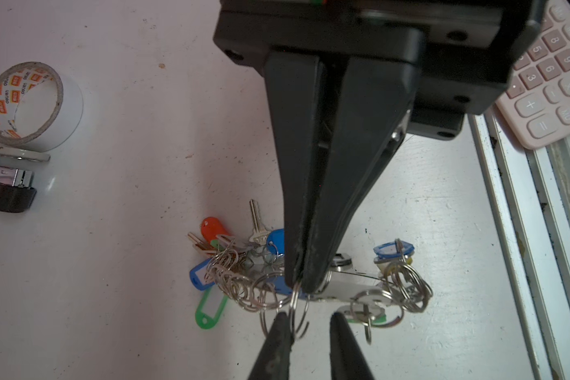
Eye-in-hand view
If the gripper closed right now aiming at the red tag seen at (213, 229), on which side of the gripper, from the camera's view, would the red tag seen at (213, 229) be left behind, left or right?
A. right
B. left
B.
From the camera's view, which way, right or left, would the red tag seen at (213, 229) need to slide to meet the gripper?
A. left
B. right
B.
